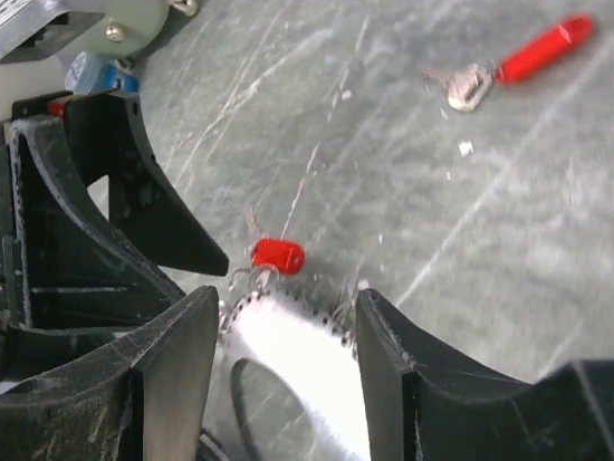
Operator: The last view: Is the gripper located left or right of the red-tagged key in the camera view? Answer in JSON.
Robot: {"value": "left"}
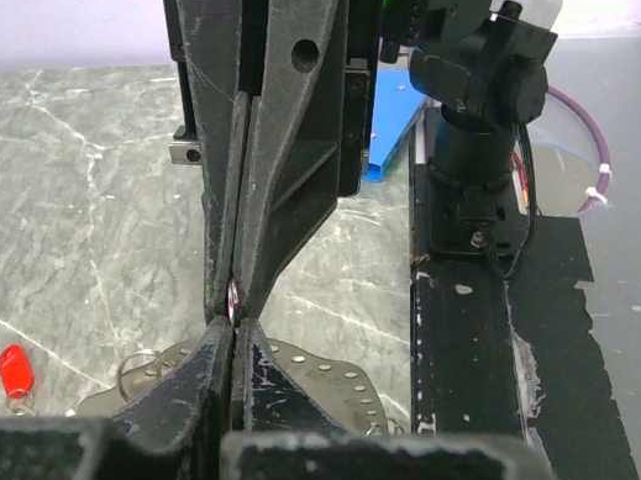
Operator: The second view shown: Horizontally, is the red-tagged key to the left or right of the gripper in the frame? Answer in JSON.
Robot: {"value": "left"}
